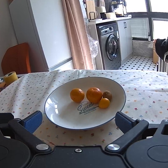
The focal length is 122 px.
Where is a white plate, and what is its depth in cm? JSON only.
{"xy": [58, 115], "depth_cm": 30.1}
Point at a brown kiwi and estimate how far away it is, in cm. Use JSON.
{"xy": [107, 95], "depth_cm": 31.2}
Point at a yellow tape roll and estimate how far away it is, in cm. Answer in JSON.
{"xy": [10, 76], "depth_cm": 58.4}
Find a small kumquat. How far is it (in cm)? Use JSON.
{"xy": [104, 102], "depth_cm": 29.2}
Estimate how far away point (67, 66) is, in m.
1.29
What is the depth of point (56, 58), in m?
1.18
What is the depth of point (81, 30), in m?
1.25
